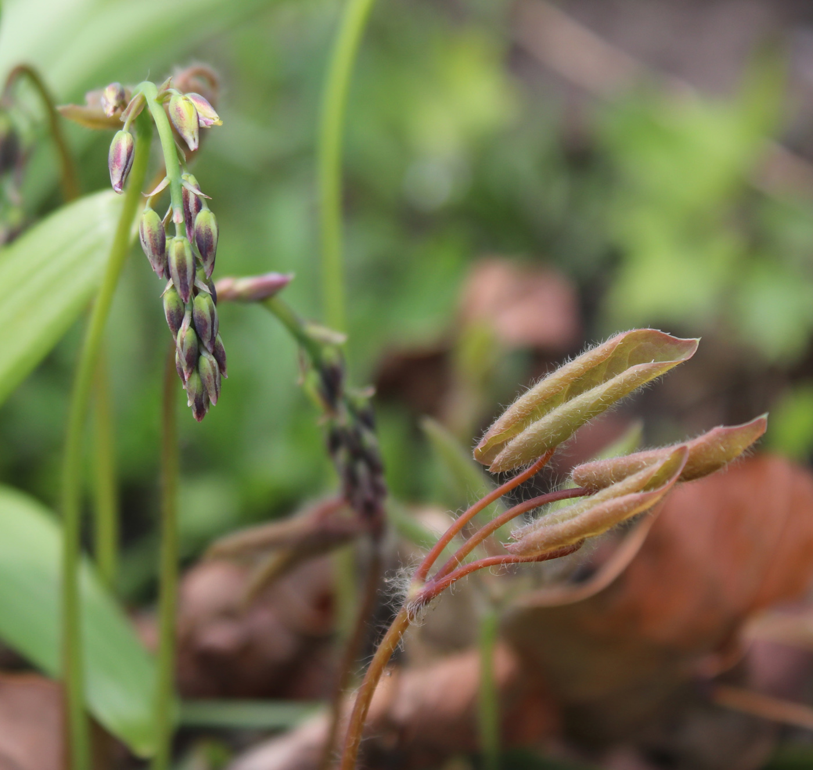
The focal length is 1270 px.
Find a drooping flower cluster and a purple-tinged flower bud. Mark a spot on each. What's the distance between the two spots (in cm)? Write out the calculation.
Drooping flower cluster: at (184, 245), depth ≈ 12.6 cm
Purple-tinged flower bud: at (252, 287), depth ≈ 15.3 cm
Gap in the image plane ≈ 0.4 cm
Depth gap = 15.3 - 12.6 = 2.7 cm
Straight-line distance = sqrt(gap in the image plane^2 + depth gap^2) = sqrt(0.4^2 + 2.7^2) = 2.7 cm
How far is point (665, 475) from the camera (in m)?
0.13
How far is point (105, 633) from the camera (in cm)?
19.5
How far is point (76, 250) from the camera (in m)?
0.17
